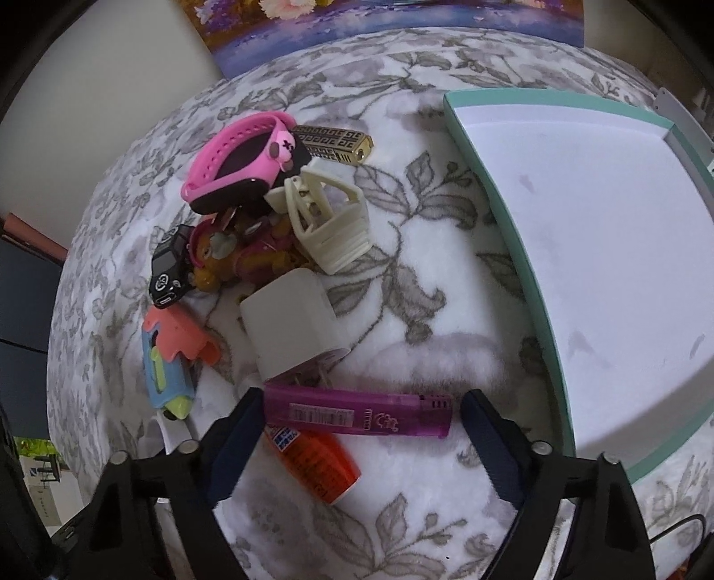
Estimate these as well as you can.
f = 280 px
[INFO] depth reading for pixel 350,437: 12 cm
[INFO] closest to lens, pixel 225,229 or the translucent purple lighter @ 357,412: the translucent purple lighter @ 357,412
[INFO] point-to-point distance the translucent purple lighter @ 357,412–pixel 350,437: 3 cm
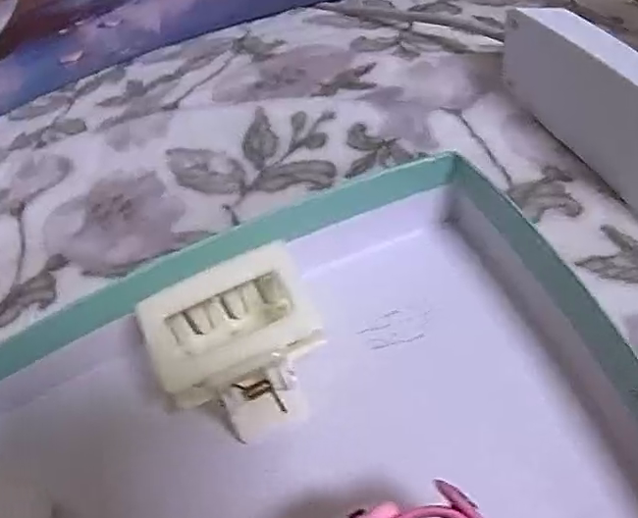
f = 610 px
[INFO] depth reading for the tray @ 631,372: 14 cm
[INFO] closest to lens, pixel 545,90 or pixel 617,441: pixel 617,441
[INFO] point-to-point distance pixel 625,302–the tray @ 631,372: 5 cm
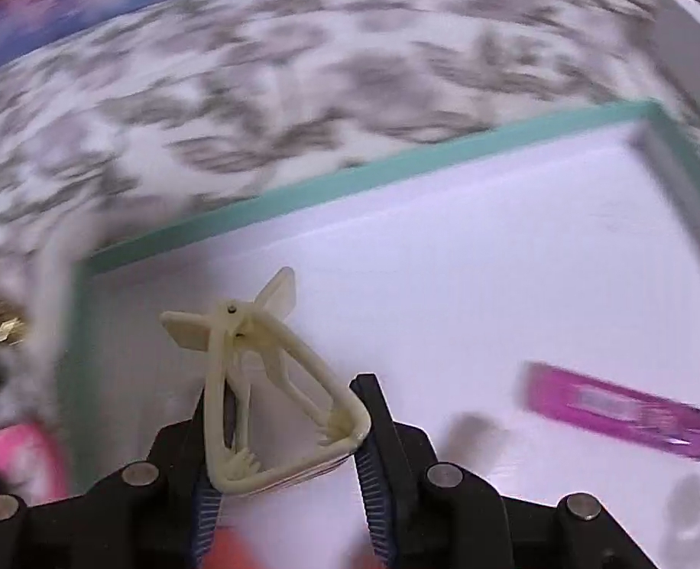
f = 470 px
[INFO] depth reading for pixel 128,439: 17 cm
[INFO] closest to lens, pixel 607,520 or pixel 512,368: pixel 607,520
[INFO] point-to-point distance pixel 67,369–pixel 607,520: 18 cm
